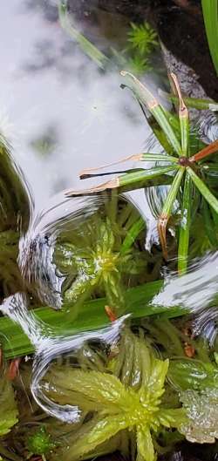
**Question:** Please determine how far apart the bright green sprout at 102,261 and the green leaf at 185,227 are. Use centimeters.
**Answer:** 1.9 centimeters

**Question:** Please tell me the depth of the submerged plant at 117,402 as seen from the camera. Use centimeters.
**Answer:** 16.8 centimeters

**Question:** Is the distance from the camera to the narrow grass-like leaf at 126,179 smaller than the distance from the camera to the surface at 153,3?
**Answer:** Yes

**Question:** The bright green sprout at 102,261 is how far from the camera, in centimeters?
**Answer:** 17.7 centimeters

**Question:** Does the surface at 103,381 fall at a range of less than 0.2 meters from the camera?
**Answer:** Yes

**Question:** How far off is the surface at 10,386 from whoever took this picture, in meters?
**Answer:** 0.177 meters

